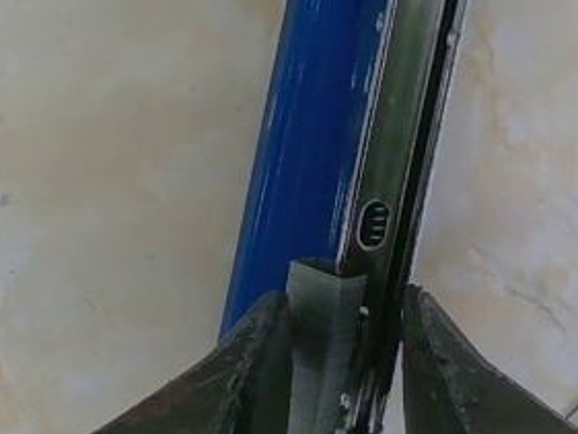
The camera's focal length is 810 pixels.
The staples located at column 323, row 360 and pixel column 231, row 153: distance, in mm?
49 mm.
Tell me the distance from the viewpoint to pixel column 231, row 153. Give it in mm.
170 mm.
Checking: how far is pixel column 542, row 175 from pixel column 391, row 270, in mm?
60 mm.
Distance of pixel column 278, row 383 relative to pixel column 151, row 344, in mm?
64 mm.
